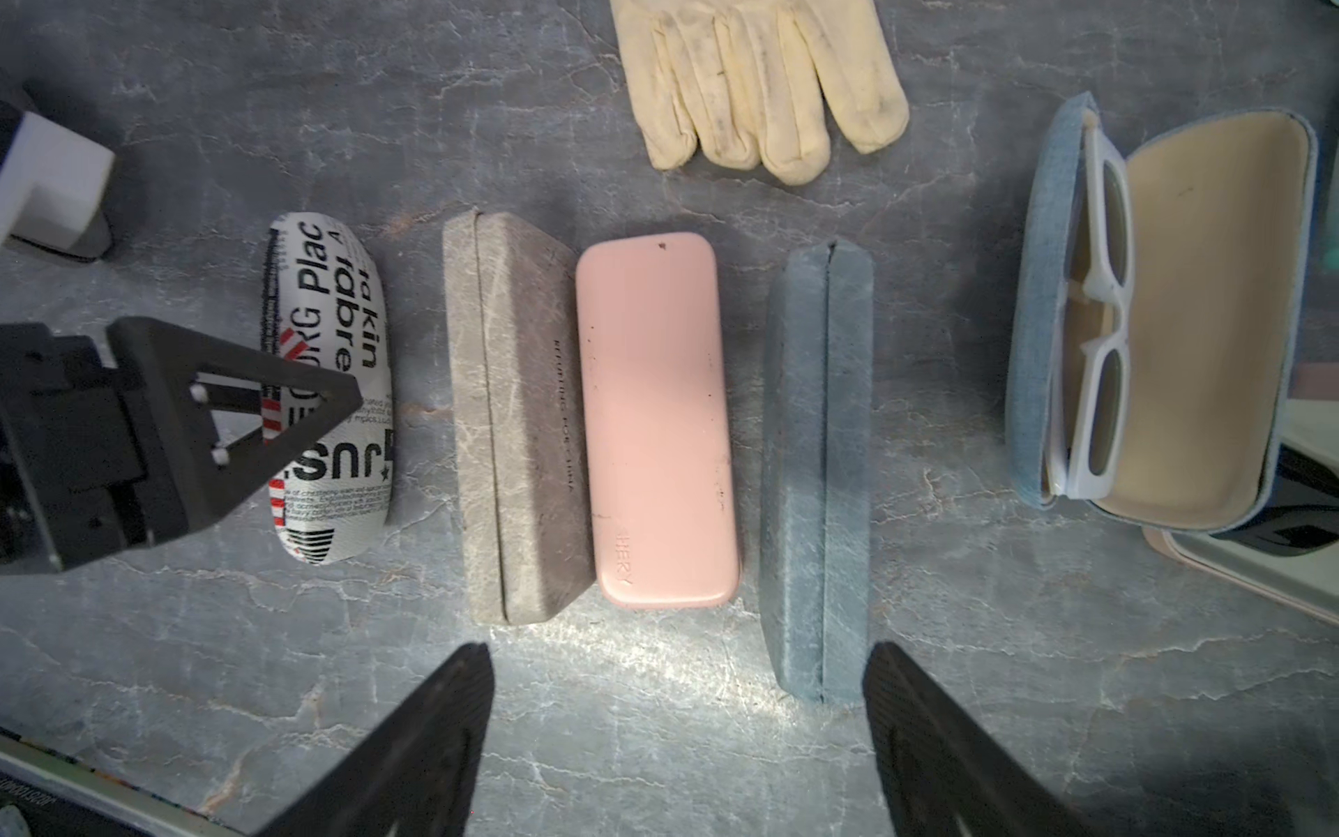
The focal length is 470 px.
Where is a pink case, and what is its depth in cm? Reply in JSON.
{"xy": [648, 306], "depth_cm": 22.2}
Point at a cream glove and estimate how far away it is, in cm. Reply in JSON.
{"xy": [727, 65], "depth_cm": 24.4}
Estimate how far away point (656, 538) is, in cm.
21.9
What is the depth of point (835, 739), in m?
0.235
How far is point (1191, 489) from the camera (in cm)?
19.0
